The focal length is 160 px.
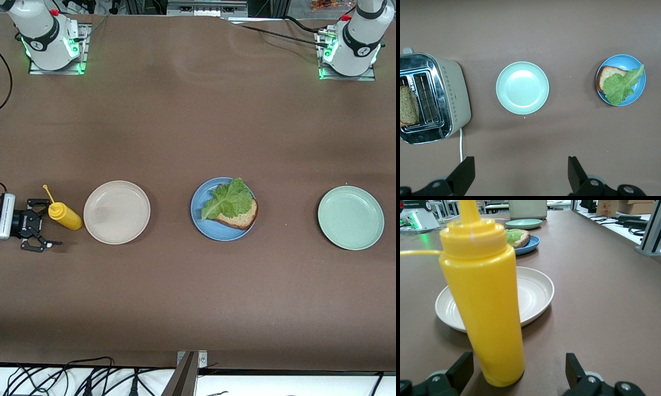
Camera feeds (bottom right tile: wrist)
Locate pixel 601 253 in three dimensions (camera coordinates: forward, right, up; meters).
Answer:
(0.481, 0.214, 0.139)

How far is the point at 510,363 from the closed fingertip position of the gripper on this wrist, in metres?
0.022

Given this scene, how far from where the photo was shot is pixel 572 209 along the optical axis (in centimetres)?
135.1

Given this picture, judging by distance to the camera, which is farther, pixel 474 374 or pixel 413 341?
pixel 413 341

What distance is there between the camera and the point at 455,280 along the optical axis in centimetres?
9.3

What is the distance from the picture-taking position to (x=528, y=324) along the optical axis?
0.783 ft

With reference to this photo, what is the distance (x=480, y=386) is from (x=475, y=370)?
0.073 ft

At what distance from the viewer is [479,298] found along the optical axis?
0.324 feet

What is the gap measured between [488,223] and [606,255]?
1.487 feet

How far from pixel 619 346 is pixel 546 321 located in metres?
0.101

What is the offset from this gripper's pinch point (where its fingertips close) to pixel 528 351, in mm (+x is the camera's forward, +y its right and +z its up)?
(35, 7, -7)

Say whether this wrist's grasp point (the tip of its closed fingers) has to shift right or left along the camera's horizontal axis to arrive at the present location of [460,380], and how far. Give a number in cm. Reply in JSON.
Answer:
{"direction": "left", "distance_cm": 4.5}

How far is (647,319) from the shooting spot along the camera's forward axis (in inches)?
9.30

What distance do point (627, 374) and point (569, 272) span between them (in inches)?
10.12

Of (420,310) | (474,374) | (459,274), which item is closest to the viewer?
(459,274)

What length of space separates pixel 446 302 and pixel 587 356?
0.756 feet

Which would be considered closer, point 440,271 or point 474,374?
point 474,374

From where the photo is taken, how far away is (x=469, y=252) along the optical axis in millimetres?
85

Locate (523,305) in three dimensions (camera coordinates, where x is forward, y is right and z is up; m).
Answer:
(0.264, -0.014, -0.011)

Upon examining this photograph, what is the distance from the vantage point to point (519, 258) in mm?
475

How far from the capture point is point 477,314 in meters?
0.107

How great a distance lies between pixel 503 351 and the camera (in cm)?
13.2

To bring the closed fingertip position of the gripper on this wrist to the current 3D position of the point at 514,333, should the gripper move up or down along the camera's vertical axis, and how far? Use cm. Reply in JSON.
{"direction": "up", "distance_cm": 3.1}

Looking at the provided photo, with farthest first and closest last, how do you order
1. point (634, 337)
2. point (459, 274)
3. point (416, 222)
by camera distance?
1. point (416, 222)
2. point (634, 337)
3. point (459, 274)

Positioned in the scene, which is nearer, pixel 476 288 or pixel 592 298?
pixel 476 288

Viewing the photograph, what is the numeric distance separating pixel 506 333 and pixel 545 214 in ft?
3.572

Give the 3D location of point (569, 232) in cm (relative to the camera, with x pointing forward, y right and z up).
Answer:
(71.3, 17.0, 29.8)
